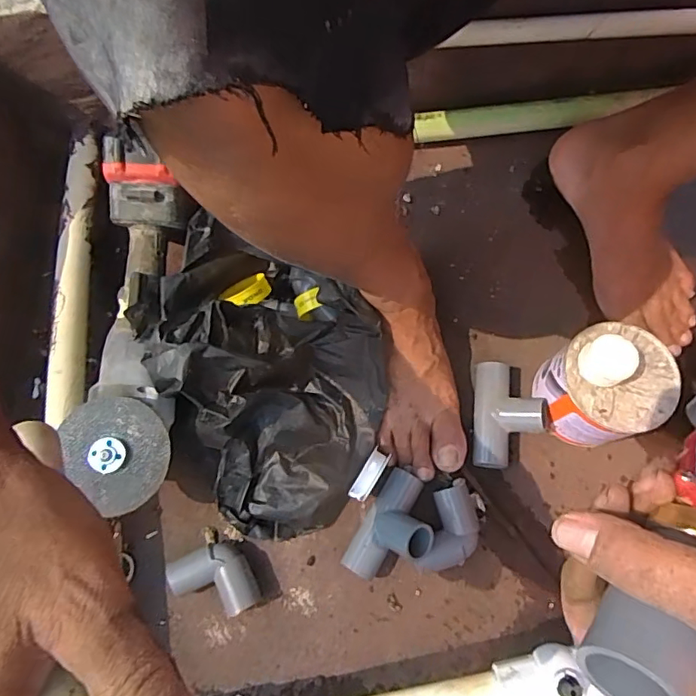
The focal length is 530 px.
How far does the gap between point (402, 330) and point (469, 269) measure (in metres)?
0.157

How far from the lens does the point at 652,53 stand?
1.979 feet

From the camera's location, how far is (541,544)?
0.502 m

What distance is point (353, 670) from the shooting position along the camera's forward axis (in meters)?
0.475

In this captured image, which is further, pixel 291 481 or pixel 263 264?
pixel 263 264

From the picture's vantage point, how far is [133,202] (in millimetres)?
518

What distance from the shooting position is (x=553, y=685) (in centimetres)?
36.9

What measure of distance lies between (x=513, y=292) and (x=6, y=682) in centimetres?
54.0

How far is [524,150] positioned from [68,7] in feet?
1.907

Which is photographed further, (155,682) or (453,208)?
(453,208)

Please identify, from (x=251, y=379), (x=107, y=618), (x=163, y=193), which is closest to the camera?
(x=107, y=618)

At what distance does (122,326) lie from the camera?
0.500 m

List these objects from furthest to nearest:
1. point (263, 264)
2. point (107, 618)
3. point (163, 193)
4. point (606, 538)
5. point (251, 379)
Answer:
point (263, 264) > point (163, 193) > point (251, 379) > point (606, 538) > point (107, 618)

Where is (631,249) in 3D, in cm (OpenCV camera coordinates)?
(28.4, -9.8, 52.6)

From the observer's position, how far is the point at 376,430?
0.511 meters

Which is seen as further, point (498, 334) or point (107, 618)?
point (498, 334)

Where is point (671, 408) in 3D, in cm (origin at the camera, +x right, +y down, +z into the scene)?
(27.8, 5.2, 45.2)

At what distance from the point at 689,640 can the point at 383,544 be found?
0.307 metres

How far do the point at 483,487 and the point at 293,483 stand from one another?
0.186m

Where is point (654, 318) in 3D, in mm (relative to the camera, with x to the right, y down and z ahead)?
(323, -31, 554)

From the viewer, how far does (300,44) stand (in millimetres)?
165

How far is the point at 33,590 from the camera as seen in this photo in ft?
0.547

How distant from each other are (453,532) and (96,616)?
37.2 centimetres
